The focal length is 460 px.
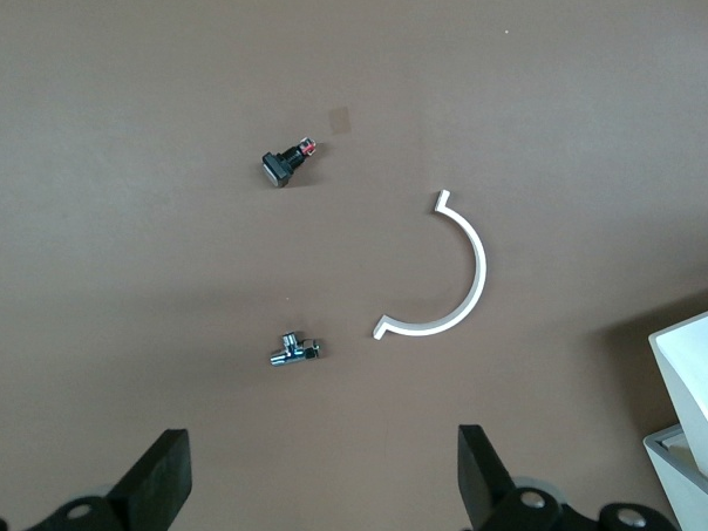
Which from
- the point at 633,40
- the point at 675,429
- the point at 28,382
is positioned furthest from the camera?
the point at 28,382

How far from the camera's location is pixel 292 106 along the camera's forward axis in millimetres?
533

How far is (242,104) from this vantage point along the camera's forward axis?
0.535 m

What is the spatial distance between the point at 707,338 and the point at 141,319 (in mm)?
645

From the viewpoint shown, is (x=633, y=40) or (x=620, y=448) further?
(x=620, y=448)

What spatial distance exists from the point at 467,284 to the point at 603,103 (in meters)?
0.260

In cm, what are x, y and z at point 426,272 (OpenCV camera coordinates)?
(8.7, 0.9, 55.2)

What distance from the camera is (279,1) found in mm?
519

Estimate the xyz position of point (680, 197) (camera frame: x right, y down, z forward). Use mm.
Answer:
(384, -80, 529)

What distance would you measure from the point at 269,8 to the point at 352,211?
0.252 m

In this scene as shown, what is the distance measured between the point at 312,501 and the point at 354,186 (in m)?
0.412

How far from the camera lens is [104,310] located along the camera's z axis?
57.4 centimetres

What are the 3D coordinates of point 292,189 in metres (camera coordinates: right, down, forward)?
(-0.074, -0.091, 0.545)

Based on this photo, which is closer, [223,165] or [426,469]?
[223,165]

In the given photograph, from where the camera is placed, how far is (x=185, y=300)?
0.568 meters

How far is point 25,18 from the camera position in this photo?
53.2 centimetres

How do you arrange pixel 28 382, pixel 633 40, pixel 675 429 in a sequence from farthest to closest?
pixel 28 382 > pixel 675 429 > pixel 633 40

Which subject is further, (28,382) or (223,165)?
(28,382)

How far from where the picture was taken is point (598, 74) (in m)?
0.515

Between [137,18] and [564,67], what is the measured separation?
49.8 cm

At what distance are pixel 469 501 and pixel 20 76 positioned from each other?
665 millimetres

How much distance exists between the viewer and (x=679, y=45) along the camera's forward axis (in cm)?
50.8

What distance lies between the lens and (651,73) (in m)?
0.513
